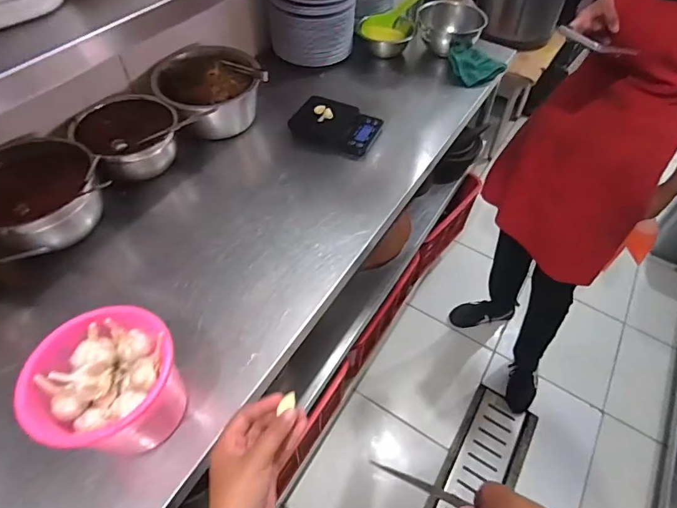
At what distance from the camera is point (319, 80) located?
115.3 cm

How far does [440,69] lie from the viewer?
4.151 feet

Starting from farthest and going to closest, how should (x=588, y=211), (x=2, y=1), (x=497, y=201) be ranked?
(x=497, y=201) → (x=588, y=211) → (x=2, y=1)

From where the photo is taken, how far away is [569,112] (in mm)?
924

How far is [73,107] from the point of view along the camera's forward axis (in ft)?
2.782

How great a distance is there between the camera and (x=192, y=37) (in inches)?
42.20

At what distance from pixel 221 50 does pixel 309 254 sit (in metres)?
0.562

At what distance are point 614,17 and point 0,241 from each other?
1.091 meters

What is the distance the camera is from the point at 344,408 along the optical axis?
1.376 meters

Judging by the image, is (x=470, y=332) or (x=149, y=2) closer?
(x=149, y=2)

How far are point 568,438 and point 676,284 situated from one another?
2.872 feet

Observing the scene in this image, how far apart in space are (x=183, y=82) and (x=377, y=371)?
1.071 m

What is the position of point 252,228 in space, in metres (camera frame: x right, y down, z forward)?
(-0.163, -0.050, 0.825)

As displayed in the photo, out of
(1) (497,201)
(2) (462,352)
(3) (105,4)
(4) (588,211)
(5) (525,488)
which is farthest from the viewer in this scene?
(2) (462,352)

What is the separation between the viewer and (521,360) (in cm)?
140.3

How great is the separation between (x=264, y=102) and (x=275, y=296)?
2.054 ft

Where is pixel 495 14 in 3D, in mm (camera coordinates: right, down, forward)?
(739, -1126, 1925)

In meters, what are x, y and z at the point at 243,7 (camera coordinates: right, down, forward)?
(-0.247, -0.647, 1.115)

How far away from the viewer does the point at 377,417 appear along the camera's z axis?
1396 millimetres

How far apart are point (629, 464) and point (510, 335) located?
51.3cm

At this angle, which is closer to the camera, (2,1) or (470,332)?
(2,1)

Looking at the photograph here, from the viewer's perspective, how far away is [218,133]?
0.983 metres

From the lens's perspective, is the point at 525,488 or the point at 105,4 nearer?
the point at 105,4
